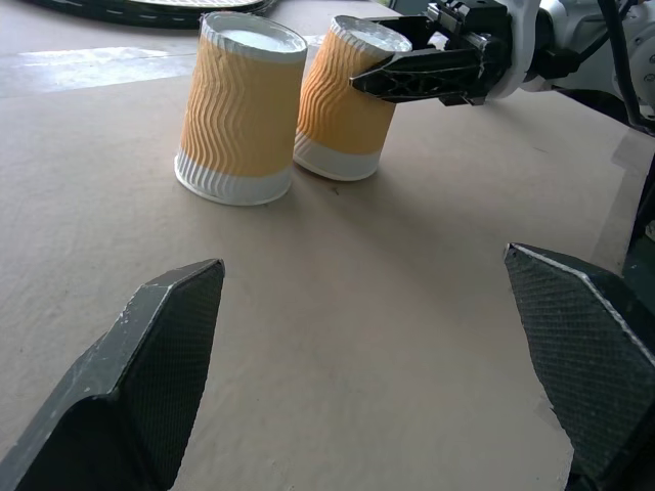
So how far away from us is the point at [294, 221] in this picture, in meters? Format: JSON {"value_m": 0.235}
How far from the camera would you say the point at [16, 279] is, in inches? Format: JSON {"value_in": 6.2}
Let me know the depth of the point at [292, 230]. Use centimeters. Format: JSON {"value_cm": 22.8}
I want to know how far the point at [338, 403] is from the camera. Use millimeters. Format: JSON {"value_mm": 159}
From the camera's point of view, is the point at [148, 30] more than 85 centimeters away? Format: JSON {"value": false}
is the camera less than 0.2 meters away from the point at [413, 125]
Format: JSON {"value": false}
